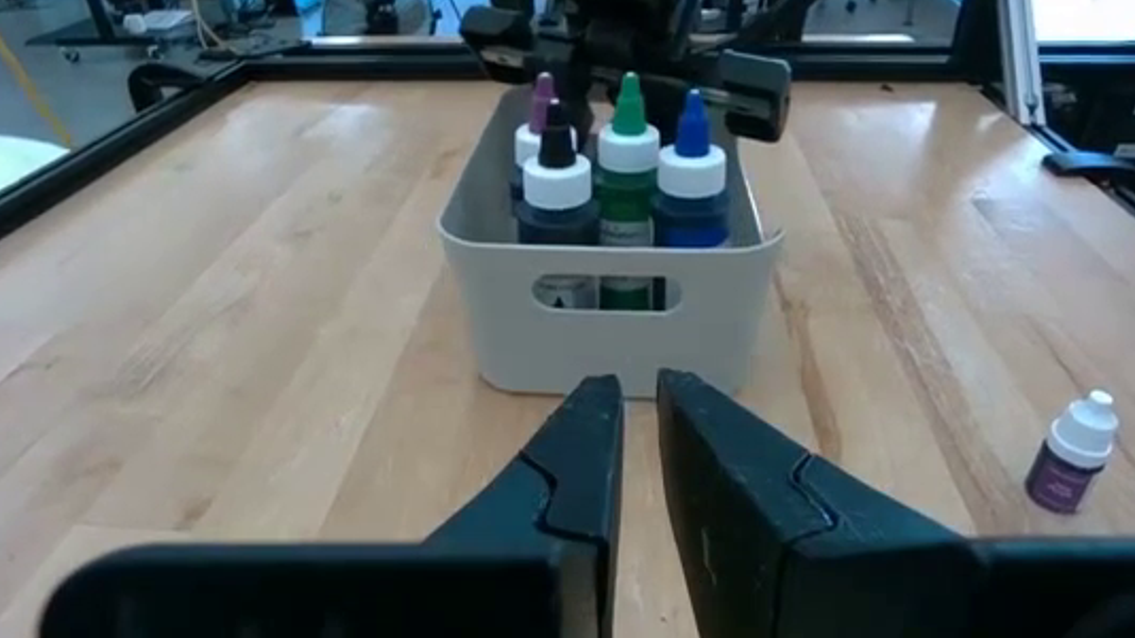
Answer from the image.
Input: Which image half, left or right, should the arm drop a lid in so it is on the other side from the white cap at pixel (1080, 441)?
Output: left
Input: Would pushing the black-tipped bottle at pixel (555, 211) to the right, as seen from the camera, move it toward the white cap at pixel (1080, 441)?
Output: yes
